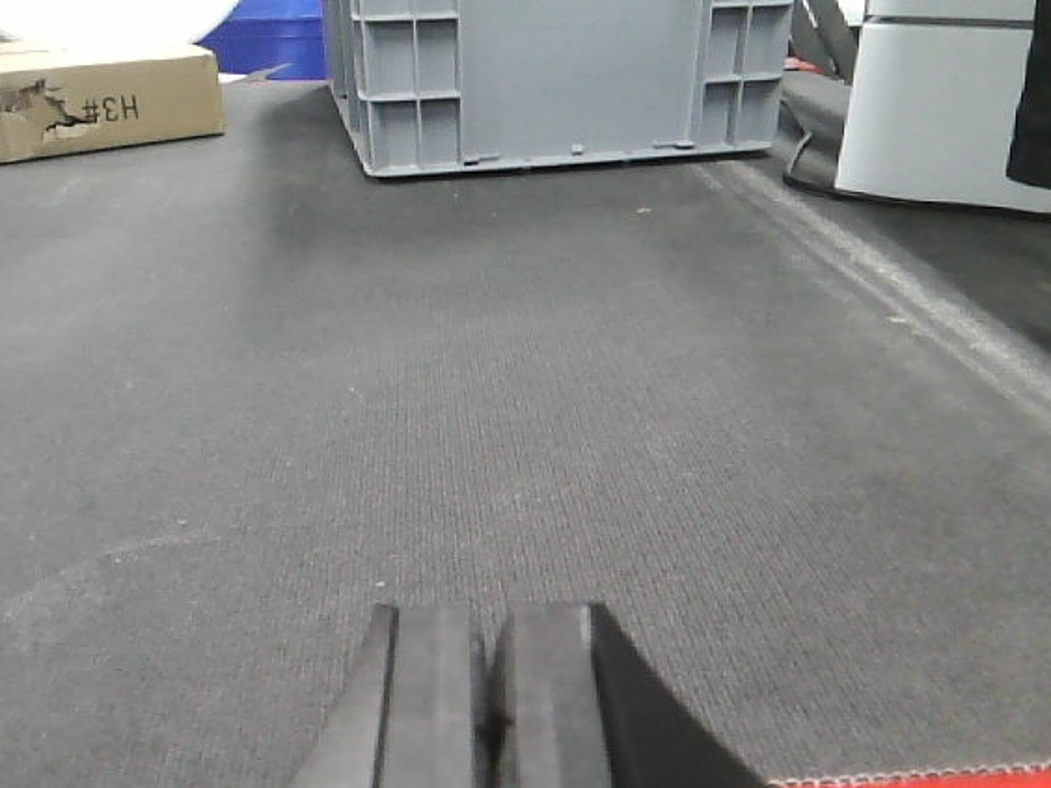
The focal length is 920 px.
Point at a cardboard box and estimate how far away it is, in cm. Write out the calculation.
Location: (6, 101)
Edges: (70, 51), (74, 152)
Apparent span = √((74 - 70)² + (152 - 51)²) = 101 px
Real span ≈ 9.8 cm
Distance from the camera = focal length · real span / apparent span = 920 · 9.8 / 101 = 89.3 cm
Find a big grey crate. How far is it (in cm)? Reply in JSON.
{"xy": [446, 84], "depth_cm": 78.1}
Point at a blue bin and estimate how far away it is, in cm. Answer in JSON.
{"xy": [267, 32], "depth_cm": 145.6}
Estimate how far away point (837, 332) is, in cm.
51.1
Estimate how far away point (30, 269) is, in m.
0.638
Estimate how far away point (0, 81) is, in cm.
86.6
